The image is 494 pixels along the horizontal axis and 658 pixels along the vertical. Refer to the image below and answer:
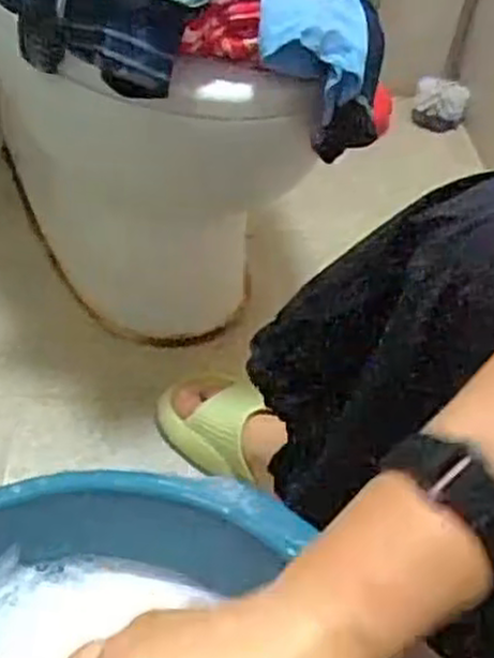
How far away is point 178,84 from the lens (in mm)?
579

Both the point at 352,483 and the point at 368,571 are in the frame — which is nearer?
the point at 368,571

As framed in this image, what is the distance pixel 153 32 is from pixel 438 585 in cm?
42.2

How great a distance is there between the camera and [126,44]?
56.1 cm

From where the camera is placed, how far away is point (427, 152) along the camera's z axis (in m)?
1.32

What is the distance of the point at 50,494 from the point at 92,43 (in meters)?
0.34

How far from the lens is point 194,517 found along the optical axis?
557 millimetres

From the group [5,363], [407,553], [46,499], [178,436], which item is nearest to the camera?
[407,553]

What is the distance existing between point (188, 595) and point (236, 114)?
0.37 meters

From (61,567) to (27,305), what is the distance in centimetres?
49.1

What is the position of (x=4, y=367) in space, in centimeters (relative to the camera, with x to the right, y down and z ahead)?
(-28.9, 4.6, 92.0)

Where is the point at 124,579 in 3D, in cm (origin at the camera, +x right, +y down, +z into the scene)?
(-9.1, 18.5, 59.1)

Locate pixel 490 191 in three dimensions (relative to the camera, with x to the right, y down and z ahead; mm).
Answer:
(139, -80, 461)

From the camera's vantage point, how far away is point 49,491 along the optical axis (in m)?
0.54

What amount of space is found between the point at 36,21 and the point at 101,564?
415 millimetres

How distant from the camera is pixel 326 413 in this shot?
22.01 inches

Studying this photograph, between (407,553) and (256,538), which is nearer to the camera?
(407,553)

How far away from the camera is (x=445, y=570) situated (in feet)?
0.99

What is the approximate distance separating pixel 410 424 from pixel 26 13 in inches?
16.43

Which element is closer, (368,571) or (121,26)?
(368,571)

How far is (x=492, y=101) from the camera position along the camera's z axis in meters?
1.28

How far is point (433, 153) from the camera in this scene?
132.7 cm

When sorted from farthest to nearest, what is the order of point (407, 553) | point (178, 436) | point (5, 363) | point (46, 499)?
point (5, 363) > point (178, 436) > point (46, 499) > point (407, 553)
